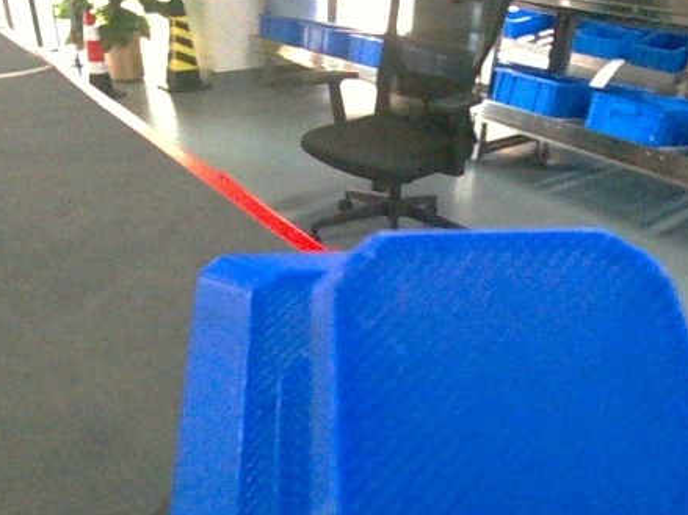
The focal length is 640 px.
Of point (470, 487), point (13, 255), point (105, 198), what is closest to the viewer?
point (470, 487)

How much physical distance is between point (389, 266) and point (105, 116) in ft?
3.707

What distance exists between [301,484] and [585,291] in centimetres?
3.8

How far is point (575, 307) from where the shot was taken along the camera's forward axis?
2.70 inches

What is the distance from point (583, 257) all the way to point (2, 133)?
110.6 centimetres

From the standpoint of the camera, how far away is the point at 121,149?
962mm

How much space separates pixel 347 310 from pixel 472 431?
0.017 m

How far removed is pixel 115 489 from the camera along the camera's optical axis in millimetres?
384

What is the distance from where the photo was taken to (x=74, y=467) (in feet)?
1.307

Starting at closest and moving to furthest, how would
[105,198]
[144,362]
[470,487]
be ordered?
[470,487] → [144,362] → [105,198]

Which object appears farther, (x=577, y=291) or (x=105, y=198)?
(x=105, y=198)

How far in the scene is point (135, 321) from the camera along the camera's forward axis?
1.823 ft

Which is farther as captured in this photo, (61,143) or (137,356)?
(61,143)

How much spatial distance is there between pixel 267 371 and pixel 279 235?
2.155 ft

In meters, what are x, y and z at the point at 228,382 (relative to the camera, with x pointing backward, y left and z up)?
(-0.078, 0.014, -0.016)

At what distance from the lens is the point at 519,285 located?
70 millimetres

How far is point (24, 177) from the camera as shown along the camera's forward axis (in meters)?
0.856

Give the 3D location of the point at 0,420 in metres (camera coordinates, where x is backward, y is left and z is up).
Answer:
(-0.433, 0.239, -0.114)

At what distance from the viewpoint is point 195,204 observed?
797 mm

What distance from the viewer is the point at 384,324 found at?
0.066 meters

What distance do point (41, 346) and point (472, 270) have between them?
1.715 ft

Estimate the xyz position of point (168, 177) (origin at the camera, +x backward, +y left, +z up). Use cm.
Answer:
(-87.5, 23.9, 10.8)
